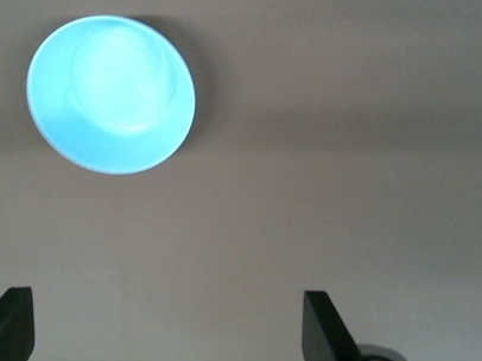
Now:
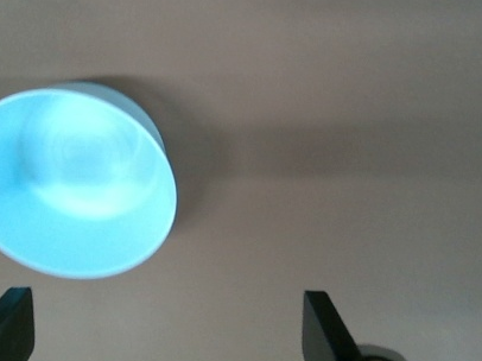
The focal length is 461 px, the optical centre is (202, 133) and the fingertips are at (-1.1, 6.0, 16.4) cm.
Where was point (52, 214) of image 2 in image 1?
[92, 129]
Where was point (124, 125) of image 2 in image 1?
[157, 51]
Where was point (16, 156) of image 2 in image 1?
[67, 79]
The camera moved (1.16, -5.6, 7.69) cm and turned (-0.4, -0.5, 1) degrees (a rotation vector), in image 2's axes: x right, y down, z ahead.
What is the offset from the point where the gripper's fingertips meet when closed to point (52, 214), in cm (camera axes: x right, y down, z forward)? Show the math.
In image 1: (92, 129)
Lens distortion: small
With the camera's turn undone = (92, 129) rotated by (0.4, 0.5, -1) degrees = (96, 128)
Parallax in y = 128 − 214 = -86 px
Pixels from centre = 128 − 133 = -5 px
Depth = (focal length × move down − pixels from centre × move ahead) ÷ parallax = (461 × (-5.6) − (-5) × 7.69) ÷ (-86) = (-2581.6 − (-38.45)) ÷ (-86) = -2543.15 ÷ (-86) = 29.6 cm
Right of the camera = (x − centre x) × depth ÷ focal length = (52 − 202) × 29.6 ÷ 461 = -9.6 cm
Down from the camera = (y − centre y) × depth ÷ focal length = (214 − 133) × 29.6 ÷ 461 = 5.2 cm
From the fingertips = (right, down, depth) − fingertips = (-9.6, 5.2, 29.6) − (-1.1, 6.0, 16.4) = (-8.5, -0.8, 13.2) cm
Would closing now pinch that exact spot? no
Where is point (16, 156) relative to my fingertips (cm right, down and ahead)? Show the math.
In image 1: (67, 79)
Lens distortion: small
With the camera's turn undone = (67, 79) rotated by (0.4, 0.5, -1) degrees = (70, 78)
Parallax in y = 78 − 156 = -78 px
Pixels from centre = 78 − 133 = -55 px
Depth = (focal length × move down − pixels from centre × move ahead) ÷ parallax = (461 × (-5.6) − (-55) × 7.69) ÷ (-78) = (-2581.6 − (-422.95)) ÷ (-78) = -2158.65 ÷ (-78) = 27.7 cm
Right of the camera = (x − centre x) × depth ÷ focal length = (16 − 202) × 27.7 ÷ 461 = -11.2 cm
Down from the camera = (y − centre y) × depth ÷ focal length = (156 − 133) × 27.7 ÷ 461 = 1.4 cm
From the fingertips = (right, down, depth) − fingertips = (-11.2, 1.4, 27.7) − (-1.1, 6.0, 16.4) = (-10.1, -4.6, 11.3) cm
Would closing now pinch that exact spot? no
